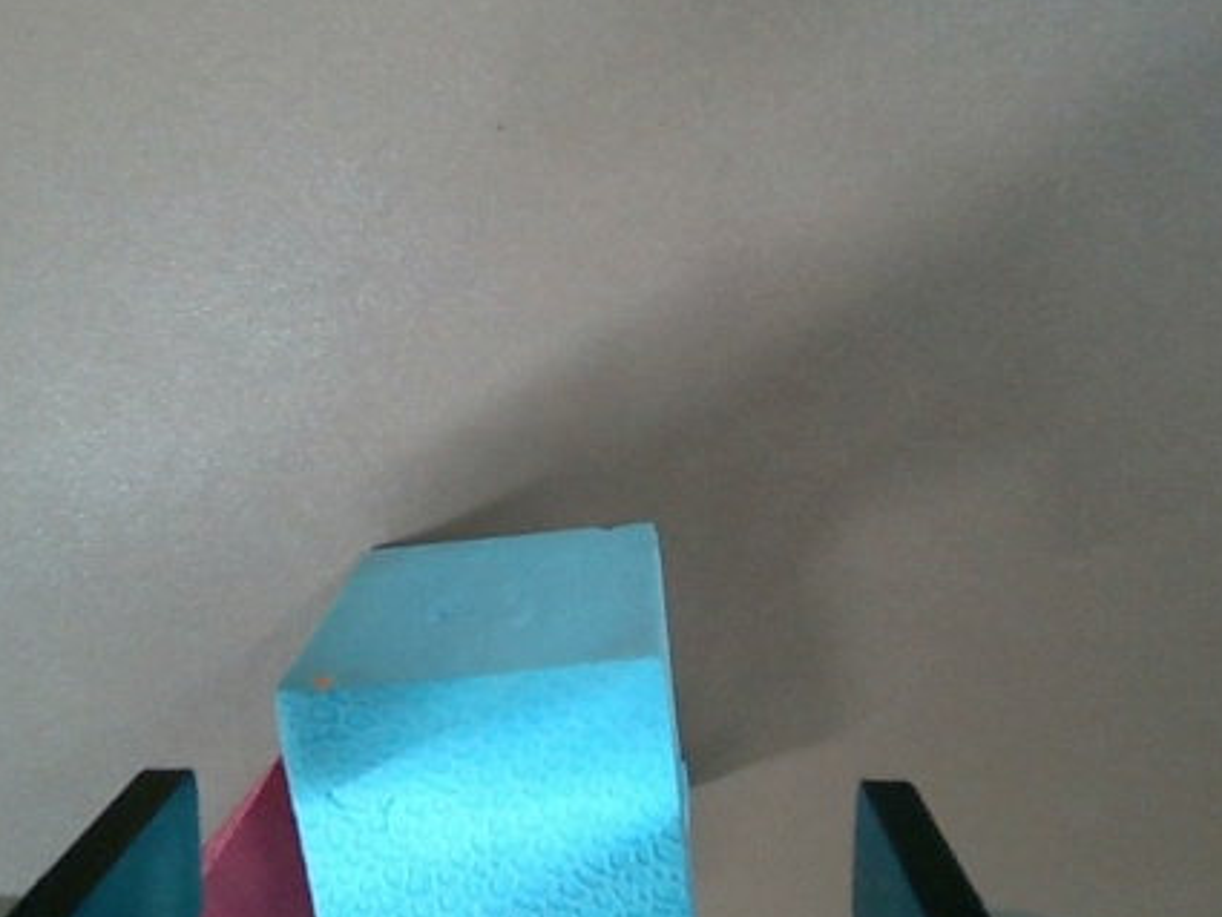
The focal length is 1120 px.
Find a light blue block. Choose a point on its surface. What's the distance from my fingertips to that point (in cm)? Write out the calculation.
Where the fingertips would meet: pixel (528, 836), depth ≈ 16.4 cm
Light blue block: pixel (478, 702), depth ≈ 16.4 cm
Forward = object depth - fingertip depth = 16.4 - 16.4 = 0.0 cm
Right of the fingertips ≈ -0.7 cm
Down from the fingertips ≈ -2.0 cm
Straight-line distance = √(forward² + right² + down²) = √(0.0² + (-0.7)² + (-2.0)²) = 2.1 cm
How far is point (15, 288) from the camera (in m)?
0.216
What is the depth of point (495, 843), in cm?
17.0
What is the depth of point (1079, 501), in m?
0.216
